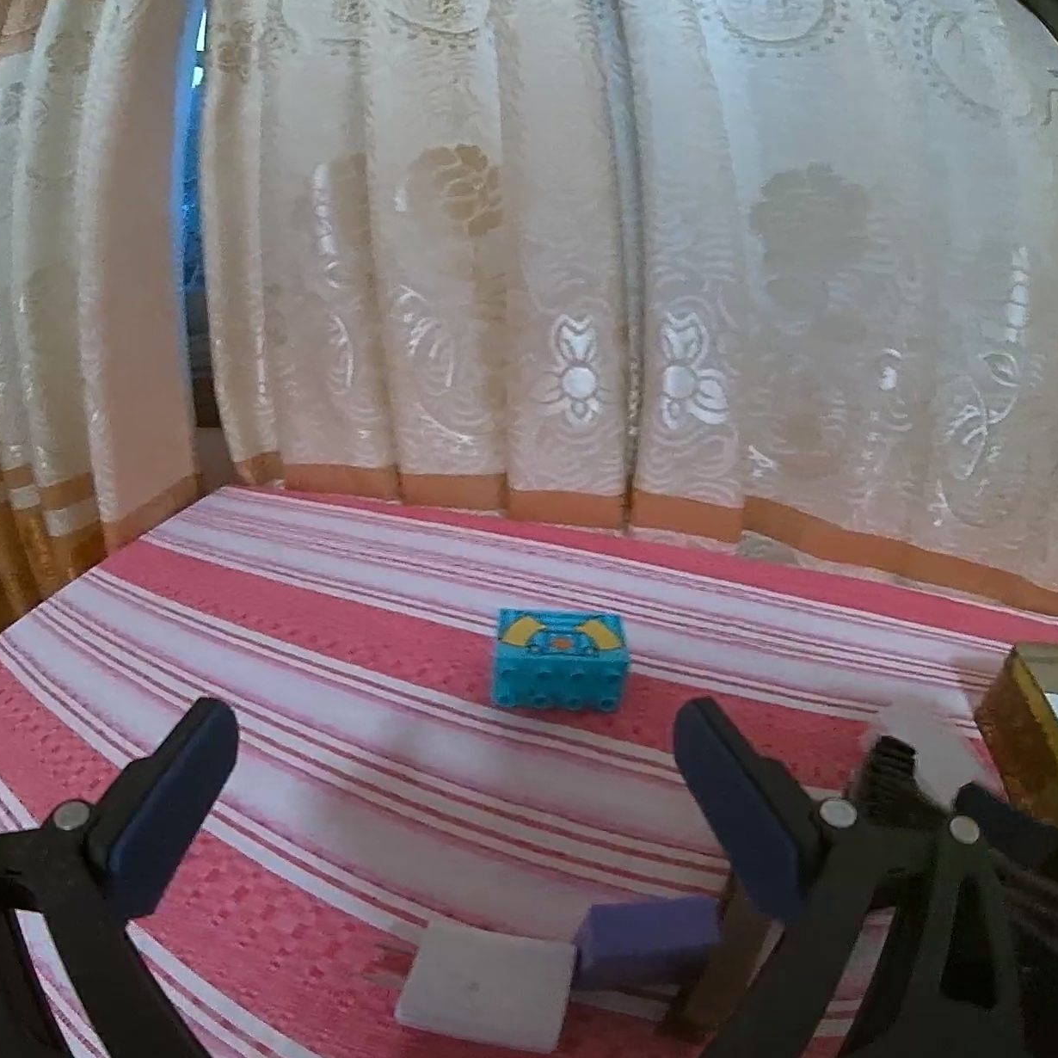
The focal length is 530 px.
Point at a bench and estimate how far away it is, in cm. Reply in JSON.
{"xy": [313, 618], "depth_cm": 31.1}
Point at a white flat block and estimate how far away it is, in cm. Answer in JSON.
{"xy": [482, 993], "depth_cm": 11.1}
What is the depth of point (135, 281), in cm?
34.4
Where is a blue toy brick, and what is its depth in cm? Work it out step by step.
Position in the image: (559, 658)
Edge pixels: (493, 657), (630, 664)
Apparent span = √((630 - 493)² + (664 - 657)²) = 137 px
Physical span ≈ 6.4 cm
Distance from the camera = focal length · physical span / apparent span = 530 · 6.4 / 137 = 24.8 cm
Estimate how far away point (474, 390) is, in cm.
39.1
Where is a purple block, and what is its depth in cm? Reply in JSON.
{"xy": [645, 940], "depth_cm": 10.9}
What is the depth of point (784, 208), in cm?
25.7
